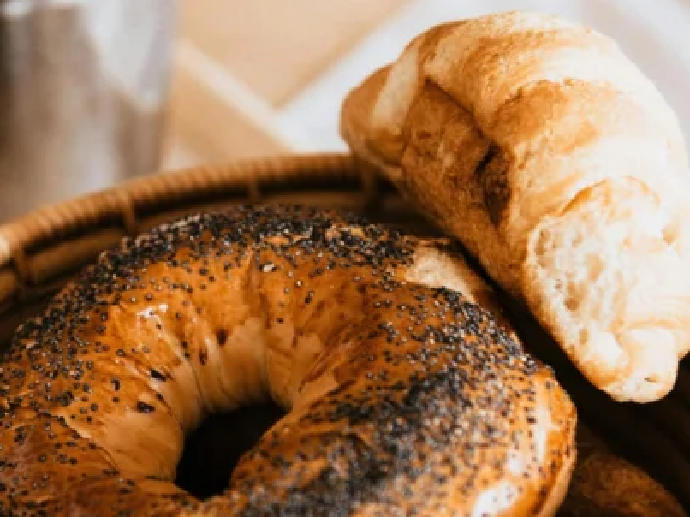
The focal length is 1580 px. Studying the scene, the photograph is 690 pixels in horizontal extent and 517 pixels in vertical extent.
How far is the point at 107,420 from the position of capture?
0.57 m

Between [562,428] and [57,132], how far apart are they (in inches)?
15.0

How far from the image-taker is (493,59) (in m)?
0.63

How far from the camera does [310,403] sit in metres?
0.54

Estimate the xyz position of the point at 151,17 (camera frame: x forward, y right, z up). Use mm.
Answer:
(840, -102, 127)

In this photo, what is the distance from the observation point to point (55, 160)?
2.74 ft

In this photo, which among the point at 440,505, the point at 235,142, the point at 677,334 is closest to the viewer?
the point at 440,505

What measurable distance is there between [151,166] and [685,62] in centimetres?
62

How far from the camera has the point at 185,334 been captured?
0.60m

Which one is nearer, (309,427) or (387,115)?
(309,427)

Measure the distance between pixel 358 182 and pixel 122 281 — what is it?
6.0 inches

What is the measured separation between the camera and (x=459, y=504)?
19.4 inches

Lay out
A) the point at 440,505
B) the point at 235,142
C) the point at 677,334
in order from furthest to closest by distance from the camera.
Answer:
1. the point at 235,142
2. the point at 677,334
3. the point at 440,505

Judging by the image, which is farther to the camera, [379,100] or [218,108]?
[218,108]

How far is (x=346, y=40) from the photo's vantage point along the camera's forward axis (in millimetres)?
1407

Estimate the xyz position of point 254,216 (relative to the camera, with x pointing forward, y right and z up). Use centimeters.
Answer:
(63, -4, 2)

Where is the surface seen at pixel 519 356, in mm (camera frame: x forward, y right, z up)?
(554, 59, -34)

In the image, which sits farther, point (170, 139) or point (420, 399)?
point (170, 139)

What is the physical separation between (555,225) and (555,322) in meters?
0.04

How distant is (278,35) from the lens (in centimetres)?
142

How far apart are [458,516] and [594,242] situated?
0.13m

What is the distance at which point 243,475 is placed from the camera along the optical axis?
0.51 metres

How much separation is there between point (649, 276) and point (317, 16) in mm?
916
